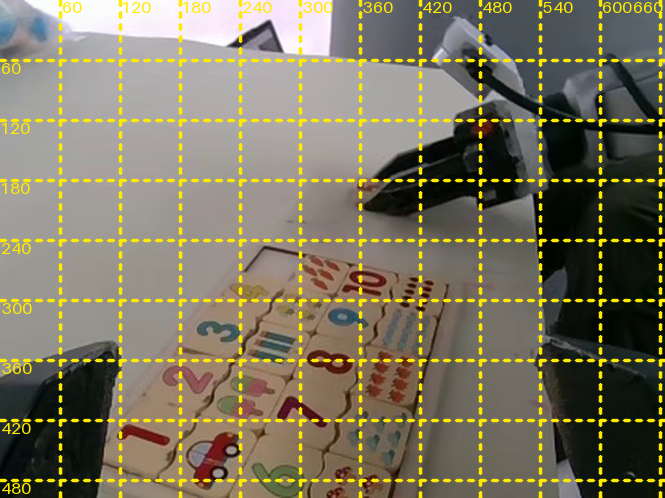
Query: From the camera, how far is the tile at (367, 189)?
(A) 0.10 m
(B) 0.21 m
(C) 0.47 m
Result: C
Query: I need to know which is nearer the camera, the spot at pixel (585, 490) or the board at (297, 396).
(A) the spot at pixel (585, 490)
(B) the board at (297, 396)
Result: A
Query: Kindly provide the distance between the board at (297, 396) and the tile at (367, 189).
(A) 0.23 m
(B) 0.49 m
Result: A
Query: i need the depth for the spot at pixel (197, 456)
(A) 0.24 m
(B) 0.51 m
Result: A
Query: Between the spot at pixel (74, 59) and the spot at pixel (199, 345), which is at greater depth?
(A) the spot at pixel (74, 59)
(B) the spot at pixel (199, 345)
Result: A
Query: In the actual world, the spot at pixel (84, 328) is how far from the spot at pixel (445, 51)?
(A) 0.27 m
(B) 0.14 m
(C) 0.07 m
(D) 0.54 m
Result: A
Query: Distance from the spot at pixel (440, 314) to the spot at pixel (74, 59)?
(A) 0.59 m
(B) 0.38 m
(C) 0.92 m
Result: A
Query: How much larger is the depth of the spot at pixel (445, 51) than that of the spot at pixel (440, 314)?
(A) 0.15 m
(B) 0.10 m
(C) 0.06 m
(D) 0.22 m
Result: C
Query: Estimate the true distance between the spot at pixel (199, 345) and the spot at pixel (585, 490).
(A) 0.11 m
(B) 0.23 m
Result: B
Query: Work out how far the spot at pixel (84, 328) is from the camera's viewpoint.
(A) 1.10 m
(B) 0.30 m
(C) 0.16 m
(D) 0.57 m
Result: B
